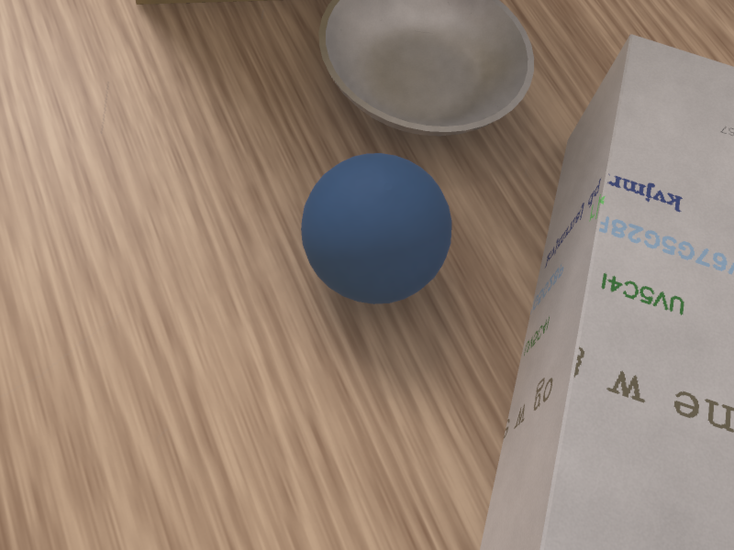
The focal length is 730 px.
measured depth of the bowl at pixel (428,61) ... 35cm
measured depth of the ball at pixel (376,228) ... 25cm
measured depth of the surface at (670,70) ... 28cm
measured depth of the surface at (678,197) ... 25cm
